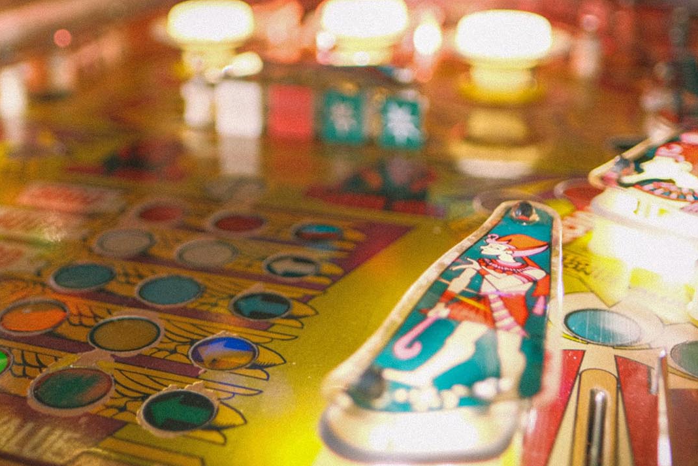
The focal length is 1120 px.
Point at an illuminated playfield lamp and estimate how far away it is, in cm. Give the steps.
Location: (503, 51)
Opposite edges: (499, 101), (505, 11)
Size in pixels = sqrt((505 - 499)**2 + (101 - 11)**2) = 90 px
True size ~ 5.0 cm
Depth = focal length * true size / size in pixels = 1120 * 5.0 / 90 = 62.2 cm
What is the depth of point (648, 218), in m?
0.422
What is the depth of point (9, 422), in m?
0.353
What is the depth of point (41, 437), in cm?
34.6
